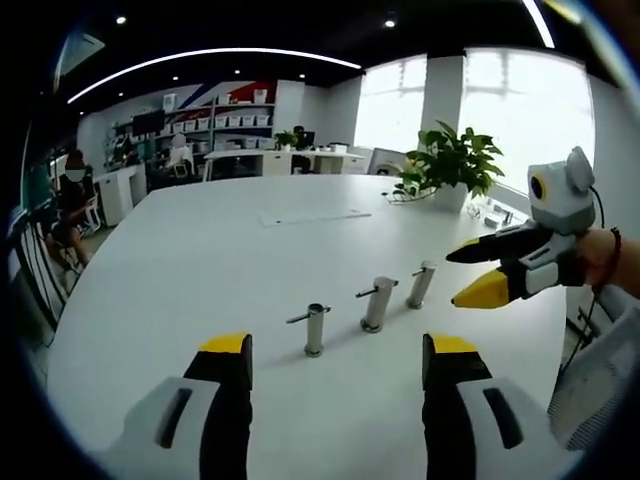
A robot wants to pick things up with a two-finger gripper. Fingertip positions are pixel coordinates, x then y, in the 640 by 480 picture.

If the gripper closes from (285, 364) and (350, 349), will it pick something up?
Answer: No

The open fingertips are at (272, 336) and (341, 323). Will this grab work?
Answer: Yes

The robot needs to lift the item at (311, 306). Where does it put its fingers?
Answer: [[303, 311], [329, 353]]

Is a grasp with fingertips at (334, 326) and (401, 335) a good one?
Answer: No

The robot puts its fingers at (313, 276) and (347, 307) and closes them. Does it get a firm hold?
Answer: No

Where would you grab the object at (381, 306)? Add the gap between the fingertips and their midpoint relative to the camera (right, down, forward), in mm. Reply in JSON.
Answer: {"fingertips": [[357, 289], [395, 323]], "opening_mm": 62, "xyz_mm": [44, 65, 216]}

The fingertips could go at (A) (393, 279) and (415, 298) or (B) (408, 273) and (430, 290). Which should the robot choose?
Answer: B

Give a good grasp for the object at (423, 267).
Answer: [[402, 284], [437, 280]]

